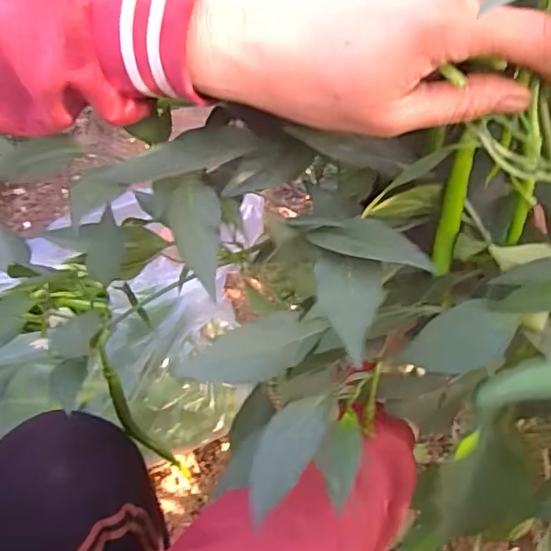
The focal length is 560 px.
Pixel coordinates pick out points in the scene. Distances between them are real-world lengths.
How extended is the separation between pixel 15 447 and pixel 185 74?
0.301 metres

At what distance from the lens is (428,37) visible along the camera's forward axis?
21.0 centimetres

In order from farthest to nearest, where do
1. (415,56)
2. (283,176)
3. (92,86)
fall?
(283,176) → (92,86) → (415,56)

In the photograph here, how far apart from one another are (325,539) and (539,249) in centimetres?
20.4

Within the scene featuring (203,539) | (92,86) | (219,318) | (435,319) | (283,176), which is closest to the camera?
(92,86)

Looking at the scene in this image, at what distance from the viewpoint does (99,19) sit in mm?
230

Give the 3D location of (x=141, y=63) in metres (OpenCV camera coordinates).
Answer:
(-0.057, -0.090, 0.238)

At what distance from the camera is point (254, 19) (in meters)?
0.226

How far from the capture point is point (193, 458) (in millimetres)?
870

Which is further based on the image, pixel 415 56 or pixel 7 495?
pixel 7 495

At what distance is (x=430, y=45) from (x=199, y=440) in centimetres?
65.4

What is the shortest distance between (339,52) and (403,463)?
0.838 feet

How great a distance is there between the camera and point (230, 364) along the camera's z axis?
275 millimetres

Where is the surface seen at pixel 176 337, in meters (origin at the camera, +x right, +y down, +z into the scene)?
(-0.116, 0.073, 0.653)

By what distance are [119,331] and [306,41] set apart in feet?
1.559

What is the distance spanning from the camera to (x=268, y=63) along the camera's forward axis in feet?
0.758

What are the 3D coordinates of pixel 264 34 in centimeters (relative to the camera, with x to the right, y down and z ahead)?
(-0.4, -9.8, 22.6)

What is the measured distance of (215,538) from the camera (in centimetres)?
34.6

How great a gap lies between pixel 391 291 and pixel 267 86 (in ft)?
0.427

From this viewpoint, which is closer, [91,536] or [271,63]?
[271,63]

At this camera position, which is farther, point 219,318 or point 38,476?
point 219,318

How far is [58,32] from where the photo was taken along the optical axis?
9.19 inches

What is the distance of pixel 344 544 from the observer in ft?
1.089
